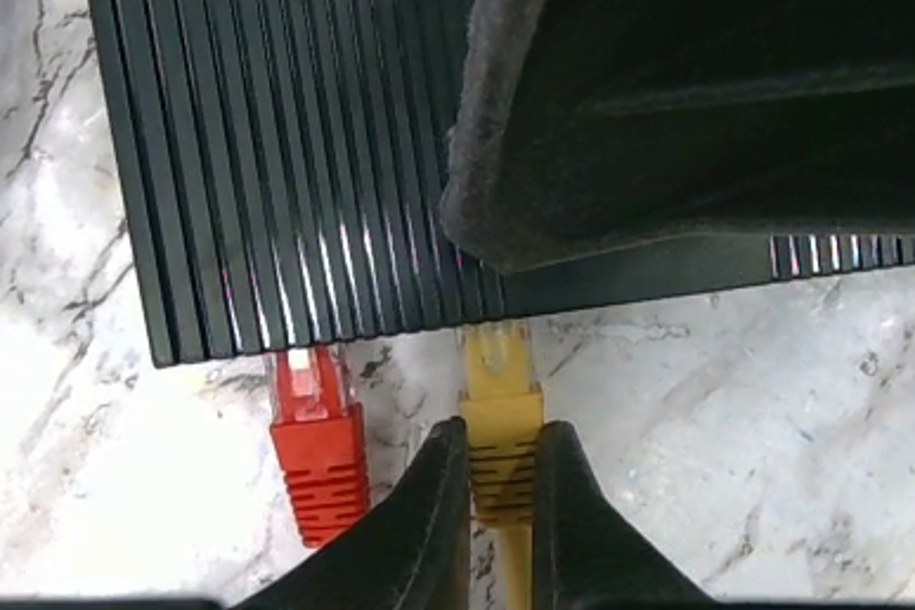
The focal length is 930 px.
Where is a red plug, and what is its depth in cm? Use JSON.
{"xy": [320, 422], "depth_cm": 13.9}
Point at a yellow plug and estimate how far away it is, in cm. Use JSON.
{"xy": [504, 403], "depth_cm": 14.2}
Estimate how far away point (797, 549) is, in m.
0.166
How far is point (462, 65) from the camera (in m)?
0.128
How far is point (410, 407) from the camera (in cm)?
15.9
